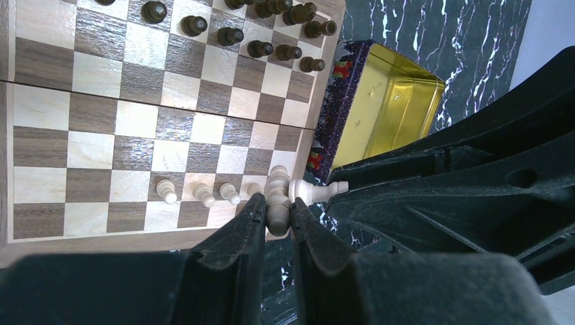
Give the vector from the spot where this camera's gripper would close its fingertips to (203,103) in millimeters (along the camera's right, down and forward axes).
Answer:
(-68, -74, 115)

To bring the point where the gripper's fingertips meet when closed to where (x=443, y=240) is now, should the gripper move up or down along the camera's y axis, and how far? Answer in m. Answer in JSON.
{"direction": "down", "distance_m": 0.020}

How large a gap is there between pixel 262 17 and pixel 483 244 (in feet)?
0.81

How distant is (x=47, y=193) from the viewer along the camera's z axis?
222 millimetres

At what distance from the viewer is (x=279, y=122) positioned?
1.028 ft

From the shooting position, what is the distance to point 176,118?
0.840 feet

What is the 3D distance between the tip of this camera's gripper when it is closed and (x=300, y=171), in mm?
205

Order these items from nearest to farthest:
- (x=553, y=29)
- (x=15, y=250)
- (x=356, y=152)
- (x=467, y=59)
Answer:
1. (x=15, y=250)
2. (x=356, y=152)
3. (x=467, y=59)
4. (x=553, y=29)

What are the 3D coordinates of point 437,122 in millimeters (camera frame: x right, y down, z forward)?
(278, -76, 523)

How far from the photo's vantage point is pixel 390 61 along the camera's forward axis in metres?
0.39

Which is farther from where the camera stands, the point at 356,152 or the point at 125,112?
the point at 356,152

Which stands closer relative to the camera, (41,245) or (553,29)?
(41,245)

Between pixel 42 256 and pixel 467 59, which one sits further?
pixel 467 59

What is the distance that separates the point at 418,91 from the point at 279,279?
34.7 centimetres

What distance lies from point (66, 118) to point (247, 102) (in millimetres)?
147

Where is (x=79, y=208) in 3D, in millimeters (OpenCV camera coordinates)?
(-166, 36, 238)

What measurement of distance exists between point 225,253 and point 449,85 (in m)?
0.55

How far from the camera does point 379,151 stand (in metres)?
0.45

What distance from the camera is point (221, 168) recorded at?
0.29 m

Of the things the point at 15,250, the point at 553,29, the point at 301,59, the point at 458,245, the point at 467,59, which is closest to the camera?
the point at 458,245

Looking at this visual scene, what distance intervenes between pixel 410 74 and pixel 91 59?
0.40 metres

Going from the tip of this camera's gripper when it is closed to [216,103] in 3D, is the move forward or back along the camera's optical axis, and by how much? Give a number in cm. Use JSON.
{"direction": "forward", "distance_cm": 12.1}

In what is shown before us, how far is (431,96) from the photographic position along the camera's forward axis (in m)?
0.42

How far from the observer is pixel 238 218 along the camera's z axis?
105 mm

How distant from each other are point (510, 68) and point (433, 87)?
13.17 inches

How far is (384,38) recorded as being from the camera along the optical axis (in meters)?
0.39

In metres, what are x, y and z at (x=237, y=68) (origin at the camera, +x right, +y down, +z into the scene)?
(-0.041, -0.089, 0.271)
